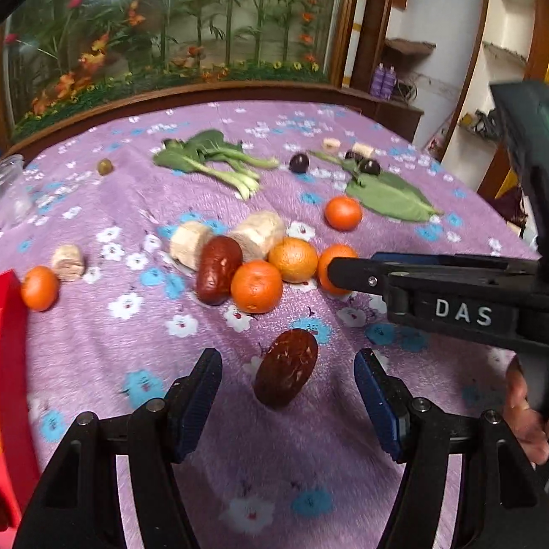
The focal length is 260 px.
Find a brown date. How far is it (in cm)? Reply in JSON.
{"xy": [286, 368], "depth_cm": 12.2}
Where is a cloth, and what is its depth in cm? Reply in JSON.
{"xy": [120, 338], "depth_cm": 13.9}
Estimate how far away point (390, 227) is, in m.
0.244
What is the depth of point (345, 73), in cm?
115.2
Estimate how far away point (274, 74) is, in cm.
99.1
